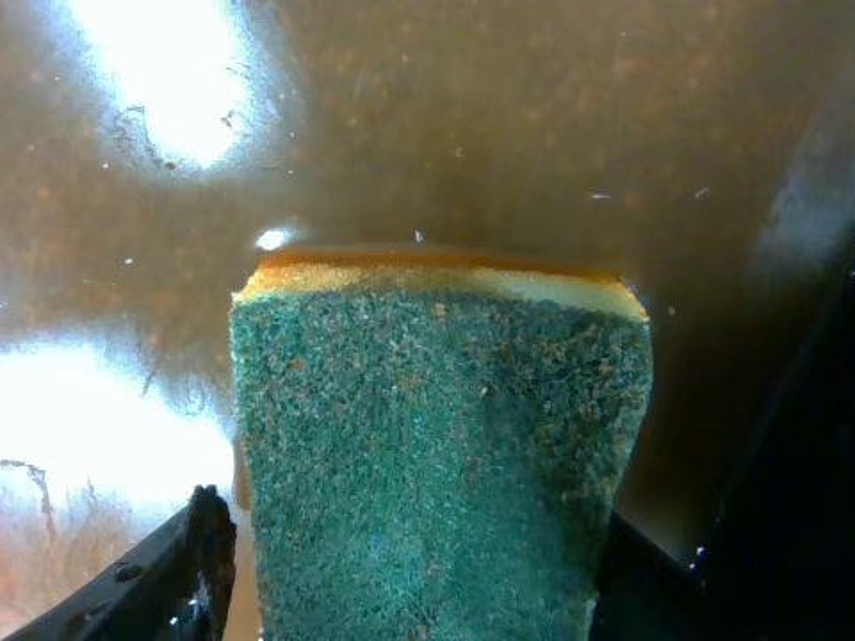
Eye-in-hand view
Relative to the gripper's current aim, how far over and up or down is the green sponge?
0 in to the right, 1 in up
Give me the range from the camera to the green sponge.
3 in
